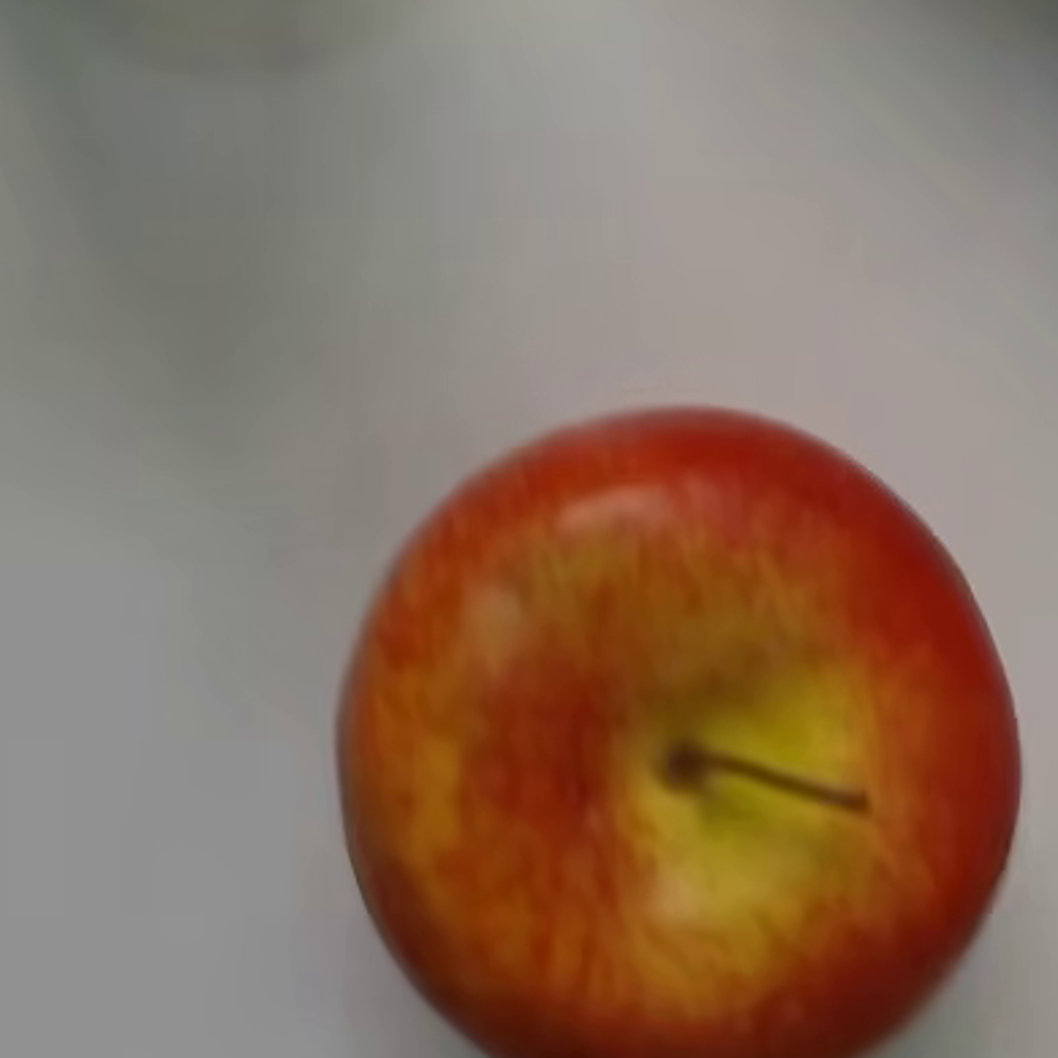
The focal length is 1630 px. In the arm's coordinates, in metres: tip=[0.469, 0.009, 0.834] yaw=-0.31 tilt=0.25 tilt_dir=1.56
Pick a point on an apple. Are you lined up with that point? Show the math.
Apple: at (681, 757)
Spot straight below the gripper: (545, 754)
Error right in the picture ≈ 0.015 m
Error up in the picture ≈ 0.000 m
Picture right, in the arm's axes = (cos(yaw), sin(yaw)) = (cos(-0.31), sin(-0.31)) = (0.952, -0.305)
Picture up, in the arm's axes = (-sin(yaw), cos(yaw)) = (0.305, 0.952)
Move = error right × picture right + error up × picture up = 0.015 × (0.952, -0.305) + 0.000 × (0.305, 0.952) = (0.014, -0.005) m
Target = tip + move = (0.469, 0.009) + (0.014, -0.005) = (0.483, 0.004) m
Distance to move = √(0.014² + (-0.005)²) = 0.015 m
Lined up (within 0.02 m)? 0.015 < 0.02, so yes
